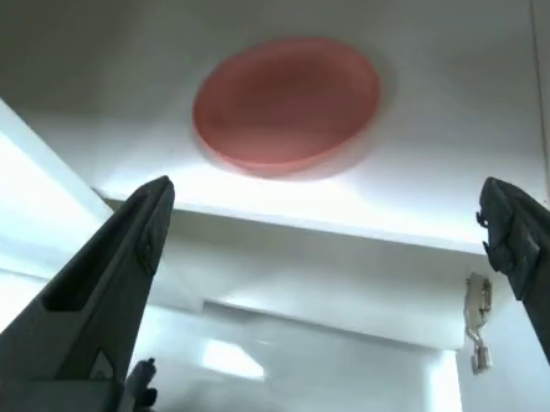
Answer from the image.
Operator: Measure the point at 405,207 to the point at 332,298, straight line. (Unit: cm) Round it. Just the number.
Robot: 28
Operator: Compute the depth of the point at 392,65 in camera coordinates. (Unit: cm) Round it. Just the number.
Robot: 36
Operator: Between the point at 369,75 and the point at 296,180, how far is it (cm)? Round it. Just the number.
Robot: 11
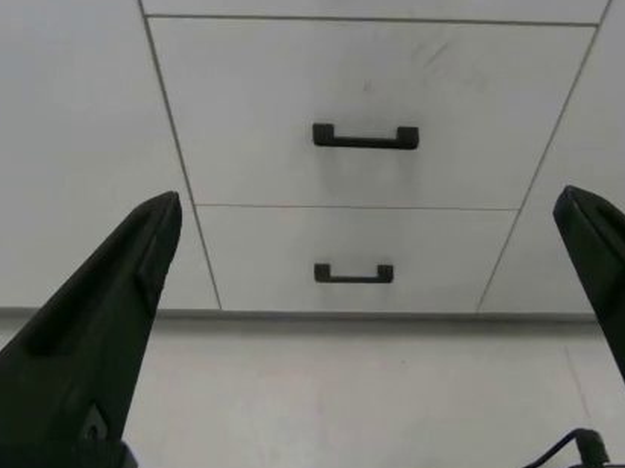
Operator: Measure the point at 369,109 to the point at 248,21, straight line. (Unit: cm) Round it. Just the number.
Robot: 13
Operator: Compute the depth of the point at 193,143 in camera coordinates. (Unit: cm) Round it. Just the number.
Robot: 49
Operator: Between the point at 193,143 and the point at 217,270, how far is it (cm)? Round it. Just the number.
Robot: 19
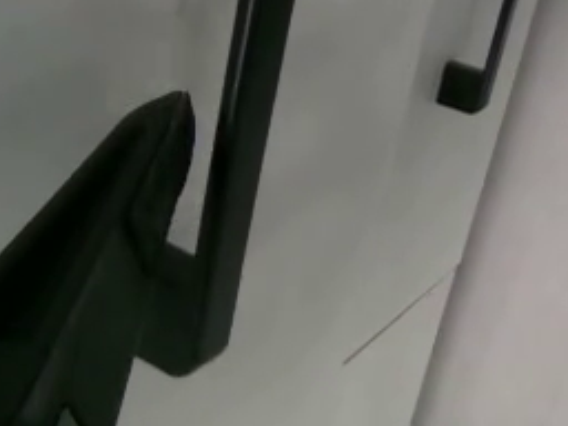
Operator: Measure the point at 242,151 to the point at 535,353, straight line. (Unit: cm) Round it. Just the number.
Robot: 48
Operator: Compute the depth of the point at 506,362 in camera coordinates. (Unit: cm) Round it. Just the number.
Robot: 57
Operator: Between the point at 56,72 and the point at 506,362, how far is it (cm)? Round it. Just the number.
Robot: 51
